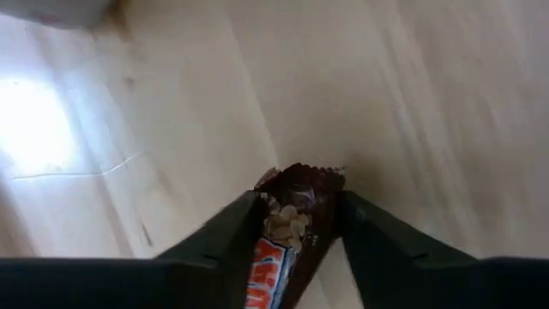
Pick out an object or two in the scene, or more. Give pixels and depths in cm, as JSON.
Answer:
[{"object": "maroon-brown candy", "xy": [296, 225], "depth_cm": 9.5}]

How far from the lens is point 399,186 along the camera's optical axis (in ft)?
0.35

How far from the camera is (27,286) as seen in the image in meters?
0.03

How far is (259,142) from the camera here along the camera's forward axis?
116mm

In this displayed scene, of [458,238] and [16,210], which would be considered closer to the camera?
[458,238]

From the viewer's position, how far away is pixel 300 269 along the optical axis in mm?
96

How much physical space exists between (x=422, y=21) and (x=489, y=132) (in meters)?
0.04

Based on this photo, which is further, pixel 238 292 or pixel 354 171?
pixel 354 171

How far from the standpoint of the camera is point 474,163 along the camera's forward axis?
99 mm

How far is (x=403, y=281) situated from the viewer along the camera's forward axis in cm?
6.3

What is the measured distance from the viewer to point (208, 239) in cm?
6.6

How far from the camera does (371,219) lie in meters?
0.08

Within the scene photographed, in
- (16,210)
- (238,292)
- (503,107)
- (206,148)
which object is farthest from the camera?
(16,210)

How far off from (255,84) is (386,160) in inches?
2.33

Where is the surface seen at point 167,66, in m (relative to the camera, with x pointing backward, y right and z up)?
(-0.119, -0.047, 0.039)

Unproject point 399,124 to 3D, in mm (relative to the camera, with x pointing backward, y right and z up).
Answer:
(-102, 45, 12)

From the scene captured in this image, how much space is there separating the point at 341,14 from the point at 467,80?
0.05 meters

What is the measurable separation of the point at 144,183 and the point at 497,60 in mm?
149
